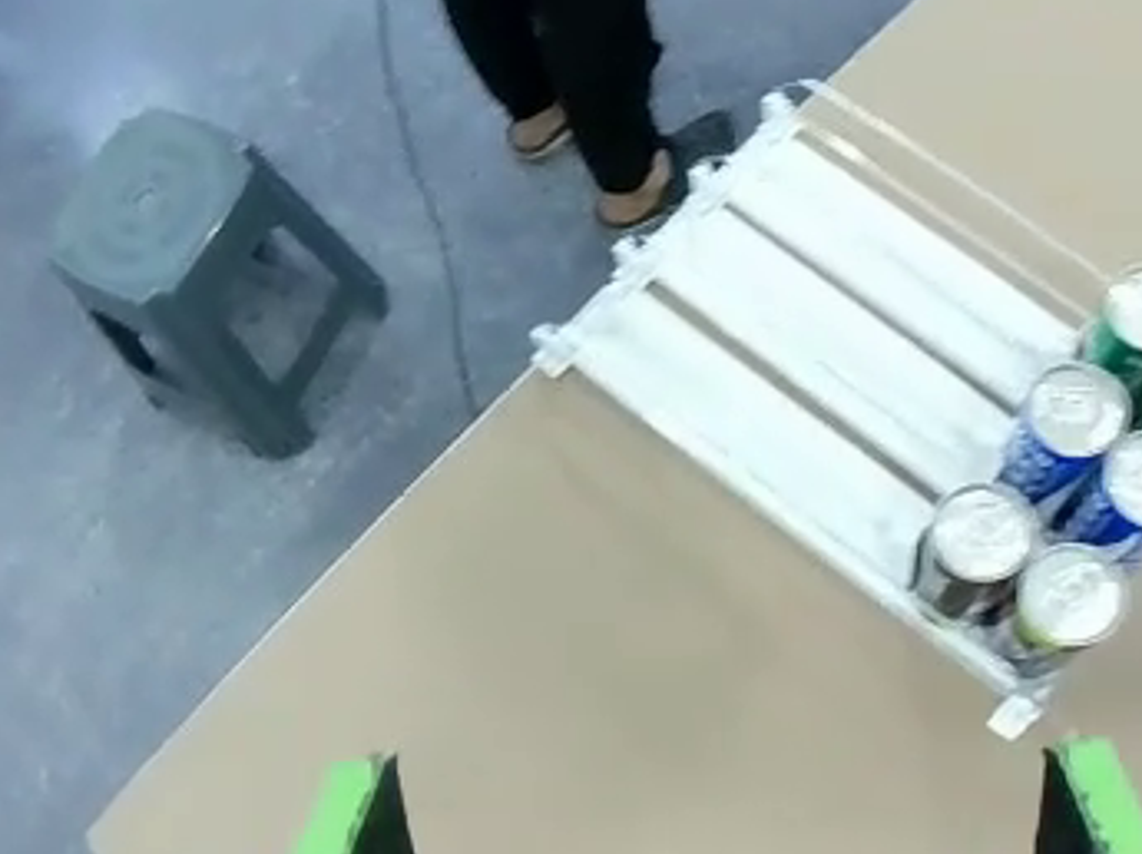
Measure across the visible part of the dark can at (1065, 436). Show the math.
Physical size ≈ 4.8 cm
Endpoints: (1024, 403), (1099, 463)
Size in pixels = sqrt((1099 - 1024)^2 + (463 - 403)^2) = 96 px
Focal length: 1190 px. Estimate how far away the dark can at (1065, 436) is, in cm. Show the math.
Distance = focal length * physical size / size in pixels = 1190 * 4.8 / 96 = 59.5 cm
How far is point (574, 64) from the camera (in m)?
1.39
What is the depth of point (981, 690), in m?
0.68
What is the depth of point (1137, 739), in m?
0.66
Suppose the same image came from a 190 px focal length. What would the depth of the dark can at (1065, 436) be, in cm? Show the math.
Distance = focal length * physical size / size in pixels = 190 * 4.8 / 96 = 9.5 cm
